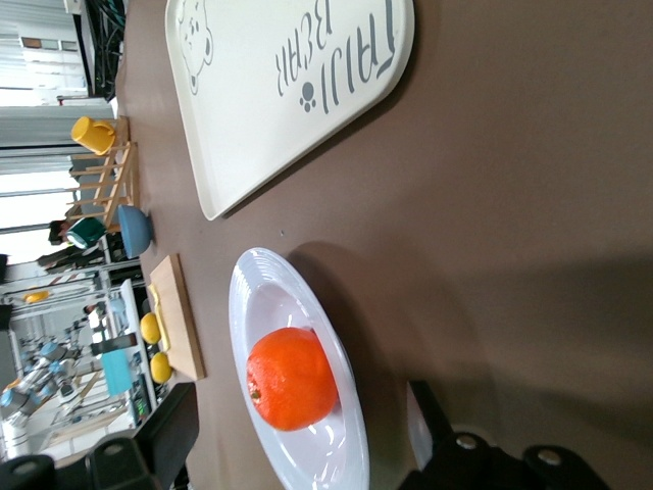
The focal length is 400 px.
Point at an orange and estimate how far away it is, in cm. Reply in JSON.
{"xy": [291, 383], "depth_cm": 26.7}
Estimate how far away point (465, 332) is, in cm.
19.2
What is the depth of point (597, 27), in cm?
12.5
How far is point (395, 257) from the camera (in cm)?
22.7
